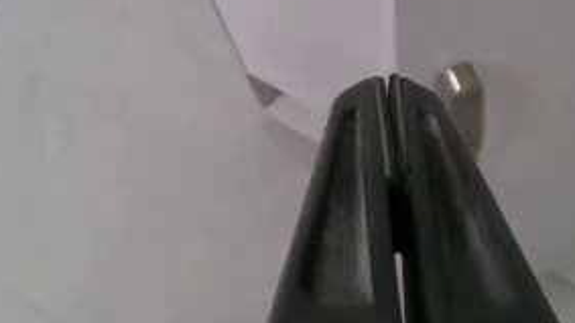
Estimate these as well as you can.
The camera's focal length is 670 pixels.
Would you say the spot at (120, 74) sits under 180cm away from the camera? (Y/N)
Y
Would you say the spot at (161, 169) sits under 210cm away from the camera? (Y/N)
Y
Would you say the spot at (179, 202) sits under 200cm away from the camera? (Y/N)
Y
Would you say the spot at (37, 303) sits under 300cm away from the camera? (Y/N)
Y
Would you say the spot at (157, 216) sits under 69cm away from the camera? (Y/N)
N
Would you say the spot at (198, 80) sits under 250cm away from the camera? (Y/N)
Y
